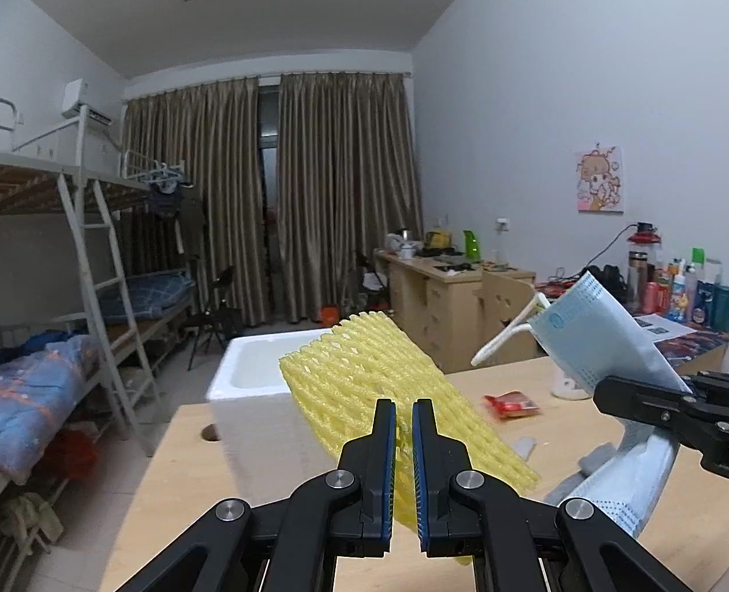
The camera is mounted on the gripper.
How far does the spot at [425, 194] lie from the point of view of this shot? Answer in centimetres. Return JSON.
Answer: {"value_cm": 352.7}
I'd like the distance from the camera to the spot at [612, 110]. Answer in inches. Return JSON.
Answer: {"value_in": 43.7}
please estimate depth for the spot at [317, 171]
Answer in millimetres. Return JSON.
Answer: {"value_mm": 3493}
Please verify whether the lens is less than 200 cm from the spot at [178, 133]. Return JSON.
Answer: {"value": false}
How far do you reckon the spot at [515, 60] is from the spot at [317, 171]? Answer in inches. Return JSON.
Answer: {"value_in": 89.1}
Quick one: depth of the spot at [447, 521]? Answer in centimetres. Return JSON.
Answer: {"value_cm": 6.5}
